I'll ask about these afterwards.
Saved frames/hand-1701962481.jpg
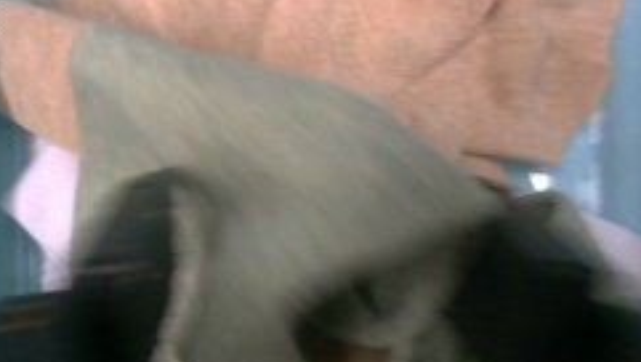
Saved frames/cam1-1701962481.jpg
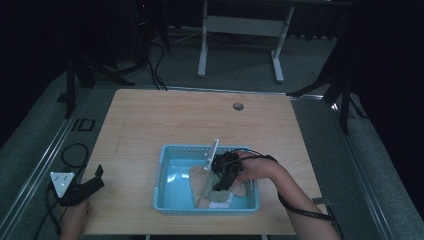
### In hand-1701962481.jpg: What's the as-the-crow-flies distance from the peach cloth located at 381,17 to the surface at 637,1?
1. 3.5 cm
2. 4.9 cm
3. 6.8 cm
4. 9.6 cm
3

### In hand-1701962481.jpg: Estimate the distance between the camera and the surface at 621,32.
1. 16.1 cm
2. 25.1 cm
1

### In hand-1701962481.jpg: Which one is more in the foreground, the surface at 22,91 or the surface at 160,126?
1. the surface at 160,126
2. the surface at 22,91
1

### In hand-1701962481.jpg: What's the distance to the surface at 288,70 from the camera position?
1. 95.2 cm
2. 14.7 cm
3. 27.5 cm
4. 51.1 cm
2

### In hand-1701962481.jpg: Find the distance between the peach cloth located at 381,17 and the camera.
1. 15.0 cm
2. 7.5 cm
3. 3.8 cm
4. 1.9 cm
1

